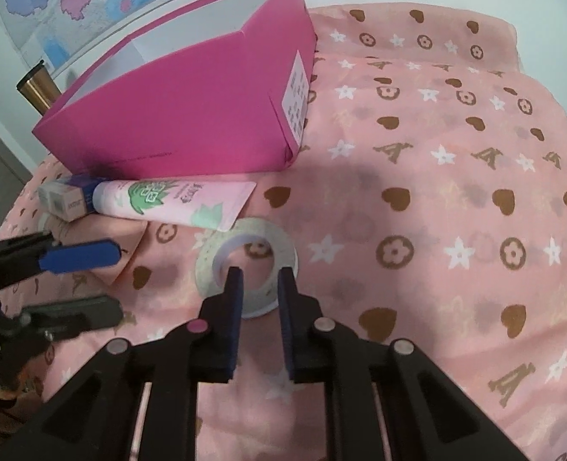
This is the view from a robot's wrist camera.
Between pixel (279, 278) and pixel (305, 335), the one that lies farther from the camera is pixel (279, 278).
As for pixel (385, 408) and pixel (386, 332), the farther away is pixel (386, 332).
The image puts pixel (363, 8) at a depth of 22.7 centimeters.
